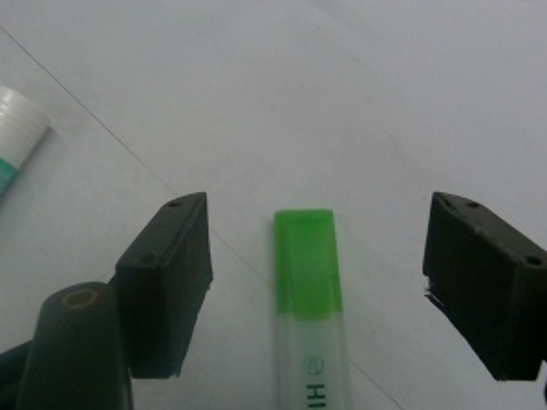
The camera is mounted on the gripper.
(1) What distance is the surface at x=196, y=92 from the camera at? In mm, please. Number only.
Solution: 187
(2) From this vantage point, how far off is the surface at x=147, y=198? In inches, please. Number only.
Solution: 6.7
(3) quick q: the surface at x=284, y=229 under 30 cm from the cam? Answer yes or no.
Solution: Yes
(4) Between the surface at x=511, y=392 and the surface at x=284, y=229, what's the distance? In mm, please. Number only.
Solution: 108
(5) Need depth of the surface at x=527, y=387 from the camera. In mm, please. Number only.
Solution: 151
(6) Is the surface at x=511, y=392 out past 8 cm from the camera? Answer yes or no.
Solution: Yes
